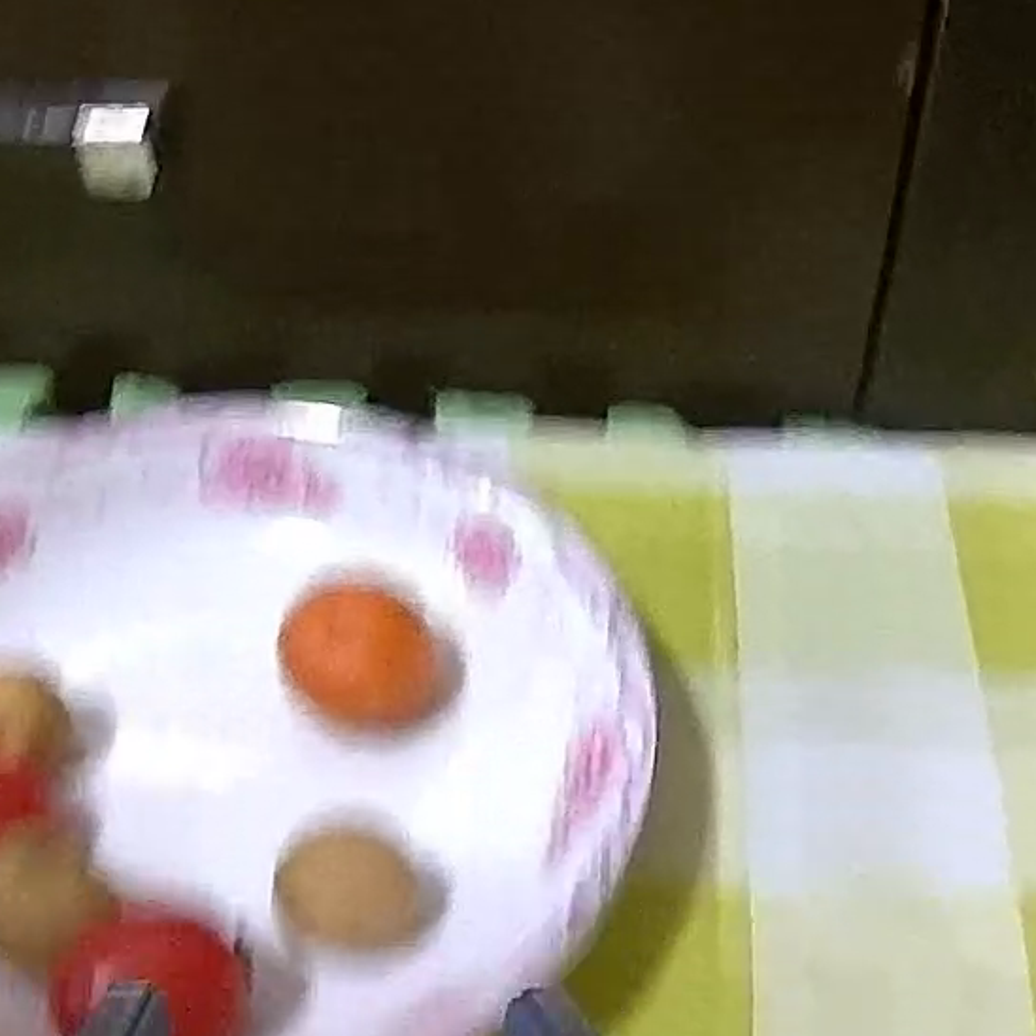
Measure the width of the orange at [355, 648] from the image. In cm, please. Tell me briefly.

The breadth of the orange at [355, 648] is about 3.3 cm.

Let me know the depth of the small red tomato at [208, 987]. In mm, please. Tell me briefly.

The small red tomato at [208, 987] is at a depth of 233 mm.

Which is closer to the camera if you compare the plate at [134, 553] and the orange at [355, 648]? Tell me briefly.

Depth-wise, of the plate at [134, 553] and the orange at [355, 648], the nearer is the orange.

